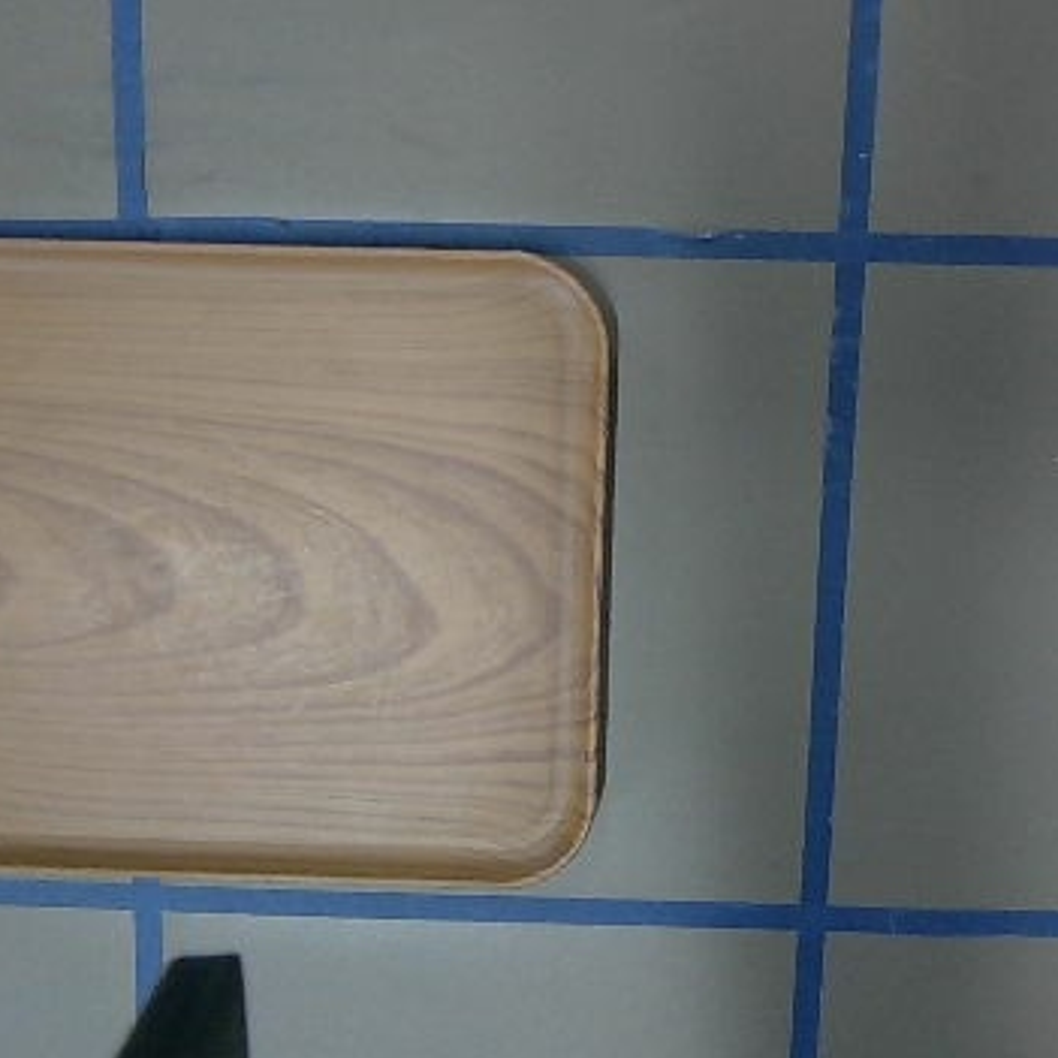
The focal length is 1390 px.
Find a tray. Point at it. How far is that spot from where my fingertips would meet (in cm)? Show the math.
Where the fingertips would meet: at (661, 984), depth: about 16.0 cm
Tray: at (134, 556), depth: about 48.9 cm
Forward = object depth - fingertip depth = 48.9 - 16.0 = 32.9 cm
Right of the fingertips: about -16.1 cm
Down from the fingertips: about -3.1 cm
Total distance = sqrt(forward^2 + right^2 + down^2) = sqrt(32.9^2 + (-16.1)^2 + (-3.1)^2) = 36.8 cm
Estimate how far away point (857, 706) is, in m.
0.494
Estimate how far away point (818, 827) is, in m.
0.501
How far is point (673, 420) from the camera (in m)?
0.480
